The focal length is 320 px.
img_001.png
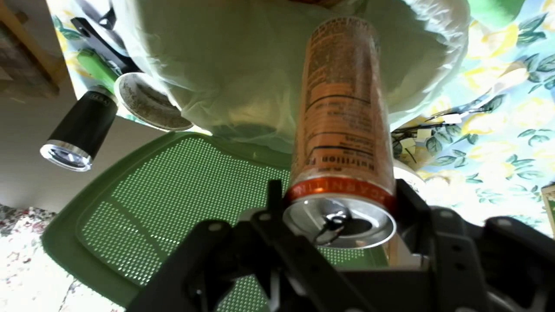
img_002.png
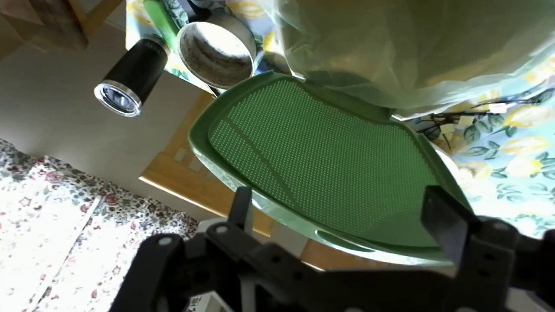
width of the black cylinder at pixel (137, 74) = 9 cm
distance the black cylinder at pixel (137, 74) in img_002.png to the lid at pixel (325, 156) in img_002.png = 49 cm
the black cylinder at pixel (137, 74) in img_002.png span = 18 cm
